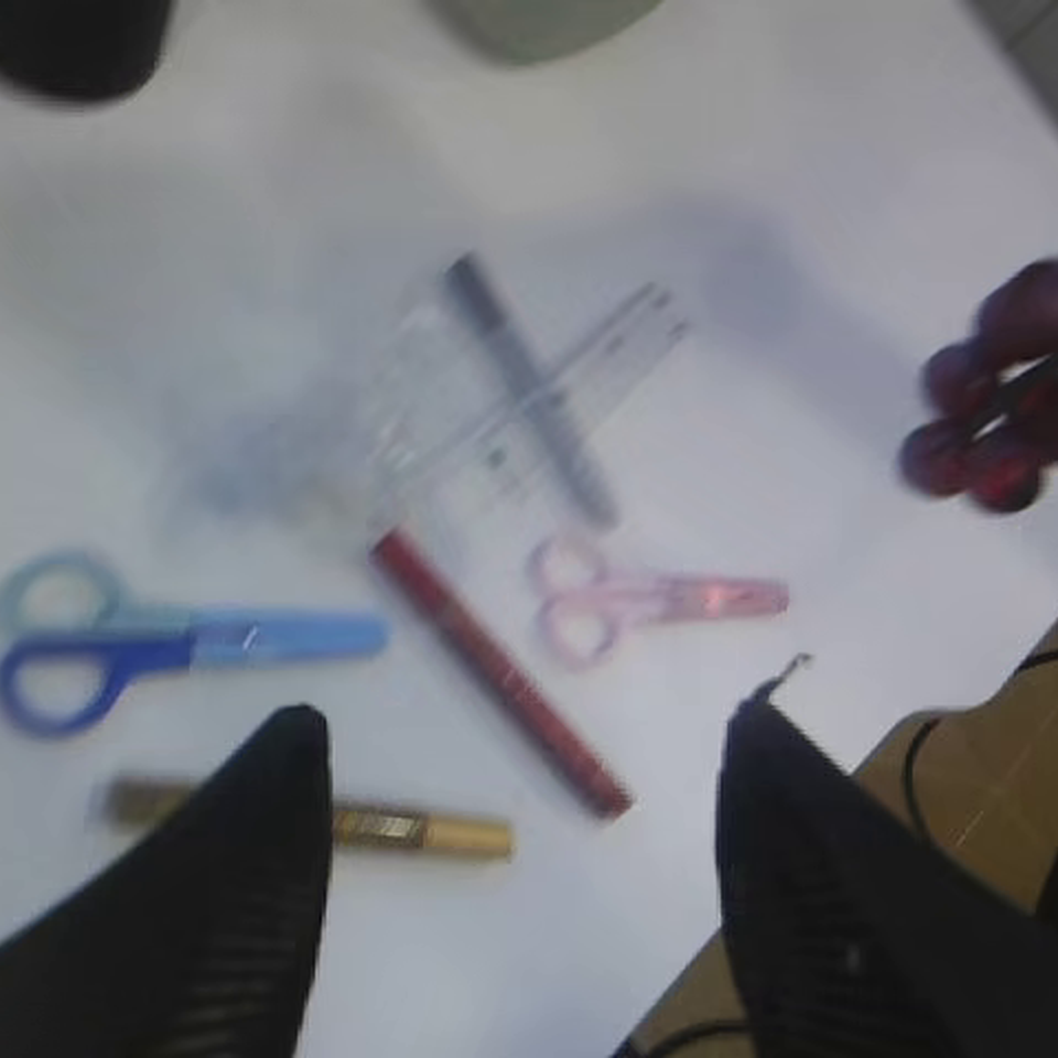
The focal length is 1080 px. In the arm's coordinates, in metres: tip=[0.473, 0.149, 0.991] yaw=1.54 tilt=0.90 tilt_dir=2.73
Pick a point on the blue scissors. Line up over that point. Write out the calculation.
Blue scissors: pixel (166, 651)
Going straight down, the gripper lands at: (161, 918)
Error right in the image ≈ -0.011 m
Error up in the image ≈ 0.078 m
Image right, in the arm's axes = (cos(yaw), sin(yaw)) = (cos(1.54), sin(1.54)) = (0.031, 1.000)
Image up, in the arm's axes = (-sin(yaw), cos(yaw)) = (-1.000, 0.031)
Move = error right × image right + error up × image up = -0.011 × (0.031, 1.000) + 0.078 × (-1.000, 0.031) = (-0.078, -0.009) m
New position = tip + move = (0.473, 0.149) + (-0.078, -0.009) = (0.395, 0.140) m
Length of the move = √((-0.078)² + (-0.009)²) = 0.079 m
Lined up before the move (within 0.02 m)? 0.079 ≥ 0.02, so no
